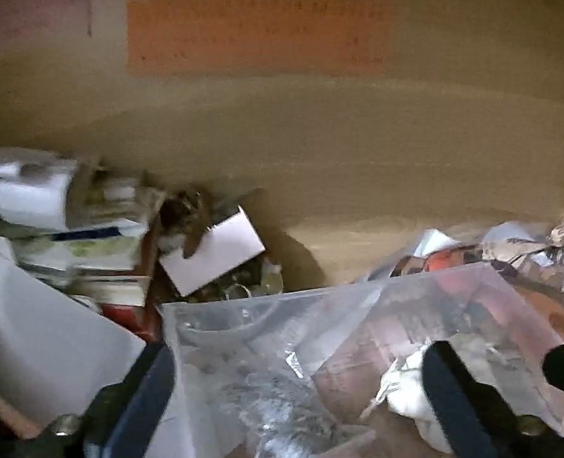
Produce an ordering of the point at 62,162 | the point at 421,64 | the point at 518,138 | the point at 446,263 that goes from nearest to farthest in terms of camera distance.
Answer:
the point at 62,162
the point at 421,64
the point at 518,138
the point at 446,263

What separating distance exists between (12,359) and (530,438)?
24.0cm

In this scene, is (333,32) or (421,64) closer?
(333,32)

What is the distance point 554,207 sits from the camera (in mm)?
422

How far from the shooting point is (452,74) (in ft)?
1.020

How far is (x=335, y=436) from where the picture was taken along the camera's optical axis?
199 millimetres

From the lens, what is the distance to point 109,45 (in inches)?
9.78

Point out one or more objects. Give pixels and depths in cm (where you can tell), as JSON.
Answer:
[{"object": "white sheet", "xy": [15, 329], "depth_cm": 17.8}, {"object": "clear plastic bin", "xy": [237, 307]}, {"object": "small white box", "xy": [211, 248], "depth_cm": 27.3}, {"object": "white cloth pouch", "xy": [411, 396], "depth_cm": 22.7}]

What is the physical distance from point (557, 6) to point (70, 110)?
472 millimetres

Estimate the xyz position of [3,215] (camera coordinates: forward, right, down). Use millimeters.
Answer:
(168, -149, -9)

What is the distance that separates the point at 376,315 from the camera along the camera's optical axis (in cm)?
33.2

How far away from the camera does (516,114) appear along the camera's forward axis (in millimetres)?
343

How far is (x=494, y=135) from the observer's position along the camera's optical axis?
1.154ft

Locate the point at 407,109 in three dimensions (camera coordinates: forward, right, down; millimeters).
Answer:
(324, 111, -108)

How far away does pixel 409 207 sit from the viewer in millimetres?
379

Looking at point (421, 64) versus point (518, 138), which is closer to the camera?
point (421, 64)

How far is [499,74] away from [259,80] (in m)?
0.233

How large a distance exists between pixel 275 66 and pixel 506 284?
0.816 feet
